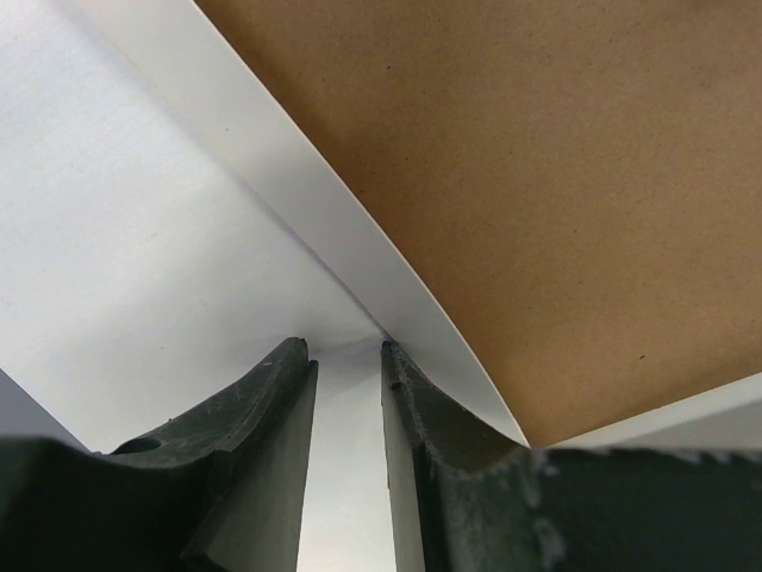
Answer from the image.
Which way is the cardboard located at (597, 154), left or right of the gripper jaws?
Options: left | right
right
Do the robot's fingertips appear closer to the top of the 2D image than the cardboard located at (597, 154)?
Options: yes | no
no
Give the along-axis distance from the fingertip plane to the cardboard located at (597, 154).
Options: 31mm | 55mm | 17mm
17mm
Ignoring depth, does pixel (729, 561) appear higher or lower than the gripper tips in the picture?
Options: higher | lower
lower
